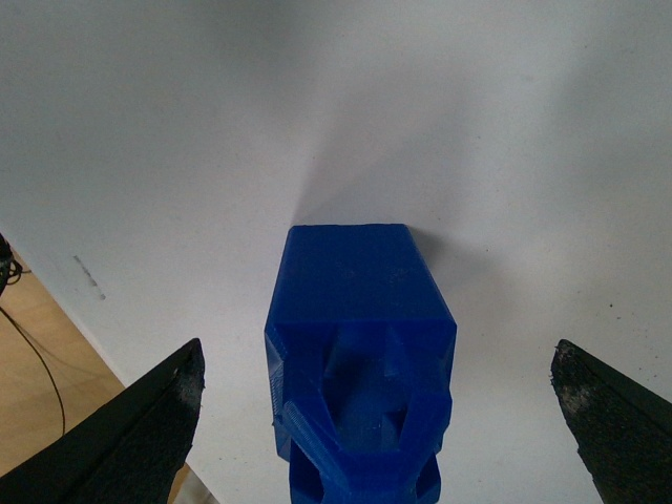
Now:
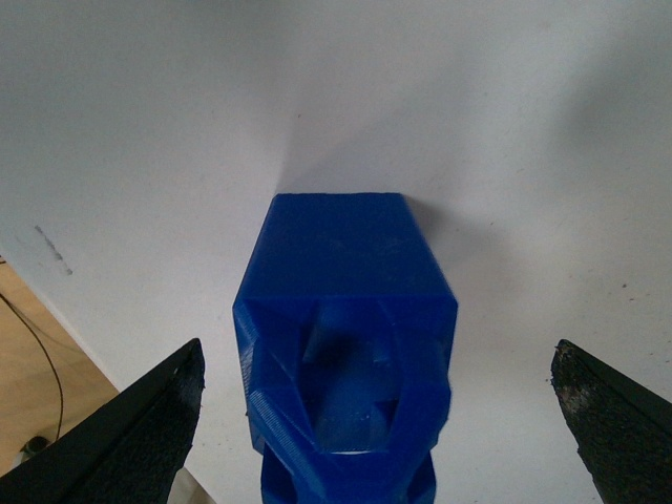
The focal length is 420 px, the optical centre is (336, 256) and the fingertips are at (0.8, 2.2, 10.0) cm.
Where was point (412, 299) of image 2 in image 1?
[416, 322]
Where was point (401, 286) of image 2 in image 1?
[407, 311]
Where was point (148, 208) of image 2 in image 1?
[176, 239]
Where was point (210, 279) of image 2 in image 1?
[231, 303]
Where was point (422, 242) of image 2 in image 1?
[425, 270]
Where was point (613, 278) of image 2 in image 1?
[601, 299]
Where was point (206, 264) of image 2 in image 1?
[228, 288]
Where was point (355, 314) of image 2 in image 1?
[367, 335]
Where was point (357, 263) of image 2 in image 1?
[368, 290]
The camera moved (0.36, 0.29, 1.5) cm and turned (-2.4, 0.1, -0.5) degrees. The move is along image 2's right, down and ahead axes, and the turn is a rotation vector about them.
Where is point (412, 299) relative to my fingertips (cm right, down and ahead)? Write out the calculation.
In image 1: (416, 322)
Lens distortion: small
With the camera's turn undone = (416, 322) rotated by (2.4, -0.1, 0.5) degrees = (414, 305)
Parallax in y = 305 - 299 = 6 px, too small to triangulate
Estimated depth ≈ 8.5 cm
Right of the camera = (x - centre x) · depth / focal length = (412 - 336) · 8.5 / 420 = 1.5 cm
Down from the camera = (y - centre y) · depth / focal length = (299 - 256) · 8.5 / 420 = 0.9 cm
Offset = (right, down, depth) - fingertips = (1.5, 0.9, 8.5) - (0.8, 2.2, 10.0) = (0.7, -1.3, -1.5) cm
Is that point where the fingertips would close? no
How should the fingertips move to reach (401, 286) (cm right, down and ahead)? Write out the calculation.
In image 1: (407, 311)
Lens distortion: small
With the camera's turn undone = (407, 311) rotated by (2.4, -0.1, 0.5) degrees = (406, 294)
Parallax in y = 294 - 286 = 8 px, too small to triangulate
Estimated depth ≈ 8.8 cm
Right of the camera = (x - centre x) · depth / focal length = (401 - 336) · 8.8 / 420 = 1.4 cm
Down from the camera = (y - centre y) · depth / focal length = (286 - 256) · 8.8 / 420 = 0.6 cm
Offset = (right, down, depth) - fingertips = (1.4, 0.6, 8.8) - (0.8, 2.2, 10.0) = (0.6, -1.6, -1.2) cm
Is that point where the fingertips would close? no
